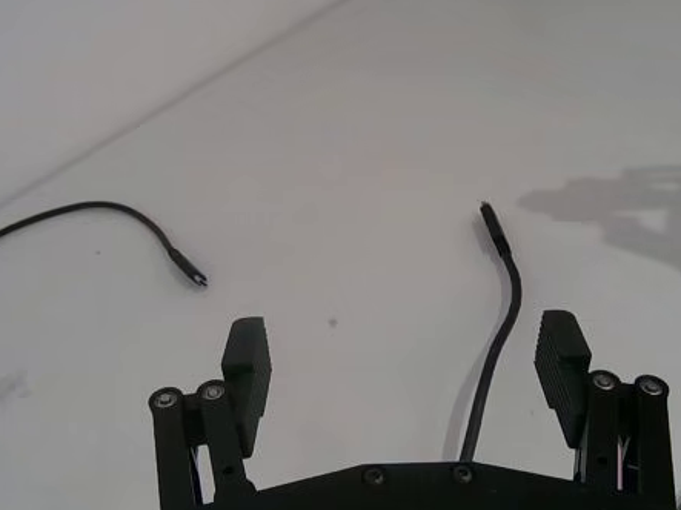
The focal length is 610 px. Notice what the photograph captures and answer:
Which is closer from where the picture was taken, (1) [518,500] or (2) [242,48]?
(1) [518,500]

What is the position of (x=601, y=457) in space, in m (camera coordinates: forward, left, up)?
(0.123, -0.056, -0.043)

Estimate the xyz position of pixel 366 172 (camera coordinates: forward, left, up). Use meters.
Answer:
(0.414, -0.018, 0.055)

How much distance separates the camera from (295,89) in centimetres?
53.6

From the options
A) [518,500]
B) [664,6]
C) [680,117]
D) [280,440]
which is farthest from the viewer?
[664,6]

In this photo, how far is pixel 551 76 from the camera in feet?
1.493

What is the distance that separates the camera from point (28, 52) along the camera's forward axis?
1.588 feet

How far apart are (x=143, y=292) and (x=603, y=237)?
0.266 meters

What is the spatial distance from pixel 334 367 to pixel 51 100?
357 mm

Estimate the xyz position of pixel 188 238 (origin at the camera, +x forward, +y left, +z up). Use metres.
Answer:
(0.402, 0.098, 0.010)

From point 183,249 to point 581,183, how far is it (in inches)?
9.82

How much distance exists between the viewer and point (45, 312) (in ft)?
1.244

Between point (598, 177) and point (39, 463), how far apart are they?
338mm

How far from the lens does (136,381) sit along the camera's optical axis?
318 mm

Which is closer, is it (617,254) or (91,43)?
(617,254)

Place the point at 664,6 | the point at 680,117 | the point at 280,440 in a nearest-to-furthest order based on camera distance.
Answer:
the point at 280,440 → the point at 680,117 → the point at 664,6

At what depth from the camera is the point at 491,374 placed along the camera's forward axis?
26.7 cm

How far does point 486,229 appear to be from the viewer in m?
0.343

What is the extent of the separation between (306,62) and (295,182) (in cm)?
19.7

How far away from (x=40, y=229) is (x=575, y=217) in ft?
1.198

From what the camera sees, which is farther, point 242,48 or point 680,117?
point 242,48

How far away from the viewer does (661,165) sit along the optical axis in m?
0.347

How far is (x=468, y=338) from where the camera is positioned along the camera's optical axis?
11.35 inches
